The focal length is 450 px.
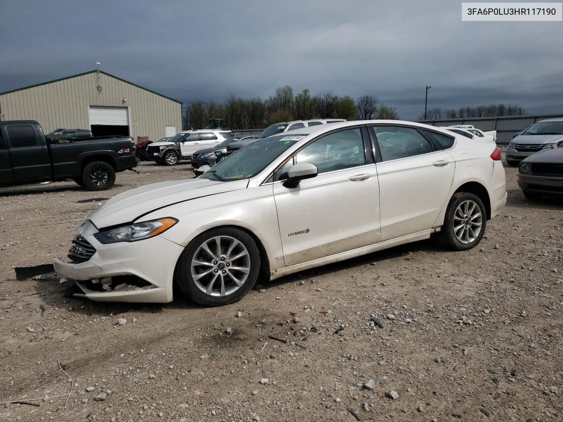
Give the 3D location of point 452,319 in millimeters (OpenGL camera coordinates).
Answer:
(1399, -886, -3675)

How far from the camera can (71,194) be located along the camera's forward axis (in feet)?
41.0

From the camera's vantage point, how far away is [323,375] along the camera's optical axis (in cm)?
293

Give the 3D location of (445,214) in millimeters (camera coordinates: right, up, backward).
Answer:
(1929, -44, -5291)

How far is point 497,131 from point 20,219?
1449 inches

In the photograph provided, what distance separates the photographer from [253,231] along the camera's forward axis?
4097 mm

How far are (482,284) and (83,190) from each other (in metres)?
12.2

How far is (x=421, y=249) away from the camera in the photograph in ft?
18.6

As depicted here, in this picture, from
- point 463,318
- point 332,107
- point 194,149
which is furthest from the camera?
point 332,107

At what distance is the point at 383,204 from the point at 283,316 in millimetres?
1720

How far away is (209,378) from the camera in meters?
2.95

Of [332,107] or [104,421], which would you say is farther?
[332,107]

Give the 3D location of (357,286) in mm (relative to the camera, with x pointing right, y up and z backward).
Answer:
(759, -750, -4472)

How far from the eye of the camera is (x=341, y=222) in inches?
178

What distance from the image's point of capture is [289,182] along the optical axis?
4.31 meters

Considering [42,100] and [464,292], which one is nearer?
[464,292]

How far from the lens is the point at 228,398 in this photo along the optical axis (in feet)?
8.92

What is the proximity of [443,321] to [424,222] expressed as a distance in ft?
5.55

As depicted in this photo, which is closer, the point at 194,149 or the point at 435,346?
the point at 435,346

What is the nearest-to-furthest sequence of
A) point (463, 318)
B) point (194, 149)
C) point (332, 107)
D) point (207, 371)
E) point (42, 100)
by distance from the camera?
point (207, 371)
point (463, 318)
point (194, 149)
point (42, 100)
point (332, 107)

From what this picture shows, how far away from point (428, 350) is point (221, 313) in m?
1.73

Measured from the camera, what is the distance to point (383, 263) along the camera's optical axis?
5184 millimetres

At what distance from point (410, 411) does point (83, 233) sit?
3129 millimetres
